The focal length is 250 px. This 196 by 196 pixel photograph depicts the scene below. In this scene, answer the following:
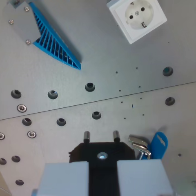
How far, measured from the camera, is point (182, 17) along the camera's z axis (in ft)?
1.309

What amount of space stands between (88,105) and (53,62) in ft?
0.344

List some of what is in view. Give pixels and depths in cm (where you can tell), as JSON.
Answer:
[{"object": "blue ribbed wedge", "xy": [56, 38], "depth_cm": 37.7}, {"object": "black plug", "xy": [102, 153]}, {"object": "white socket", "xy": [136, 17], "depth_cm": 36.5}]

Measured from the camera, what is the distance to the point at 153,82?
1.468 ft

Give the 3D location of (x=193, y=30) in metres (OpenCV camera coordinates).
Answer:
(0.156, -0.111, 0.408)

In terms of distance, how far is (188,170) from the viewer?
0.541m

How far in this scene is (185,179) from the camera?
1.814 ft

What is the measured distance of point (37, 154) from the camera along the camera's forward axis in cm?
51.7

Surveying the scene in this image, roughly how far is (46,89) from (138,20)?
0.201 meters

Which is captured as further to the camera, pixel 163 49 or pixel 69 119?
pixel 69 119

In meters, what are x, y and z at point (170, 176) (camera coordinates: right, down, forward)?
(0.159, 0.173, 0.547)

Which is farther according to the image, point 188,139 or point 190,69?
point 188,139

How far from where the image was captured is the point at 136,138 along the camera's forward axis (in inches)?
19.64

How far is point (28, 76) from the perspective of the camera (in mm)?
438

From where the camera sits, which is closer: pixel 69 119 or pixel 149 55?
pixel 149 55

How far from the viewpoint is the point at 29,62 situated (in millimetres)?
427

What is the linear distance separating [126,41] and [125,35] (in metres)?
0.052

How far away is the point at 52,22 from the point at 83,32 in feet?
0.169
